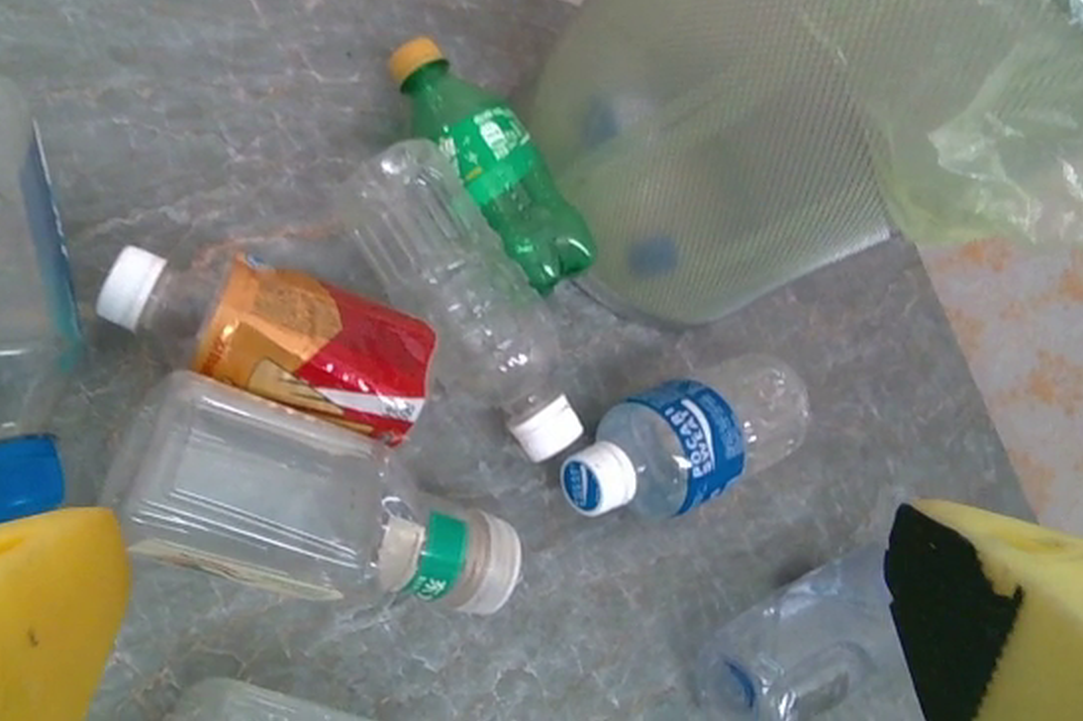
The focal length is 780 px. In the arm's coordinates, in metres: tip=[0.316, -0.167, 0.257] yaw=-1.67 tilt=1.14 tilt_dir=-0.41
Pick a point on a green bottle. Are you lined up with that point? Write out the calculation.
Green bottle: pixel (505, 189)
Spot straight below the gripper: (121, 690)
Error right in the image ≈ 0.122 m
Error up in the image ≈ 0.233 m
Image right, in the arm's axes = (cos(yaw), sin(yaw)) = (cos(-1.67), sin(-1.67)) = (-0.099, -0.995)
Image up, in the arm's axes = (-sin(yaw), cos(yaw)) = (0.995, -0.099)
Move = error right * image right + error up * image up = 0.122 * (-0.099, -0.995) + 0.233 * (0.995, -0.099) = (0.220, -0.144) m
Target = tip + move = (0.316, -0.167) + (0.220, -0.144) = (0.536, -0.311) m
Length of the move = sqrt(0.220^2 + (-0.144)^2) = 0.263 m
Lined up (within 0.02 m)? 0.263 >= 0.02, so no
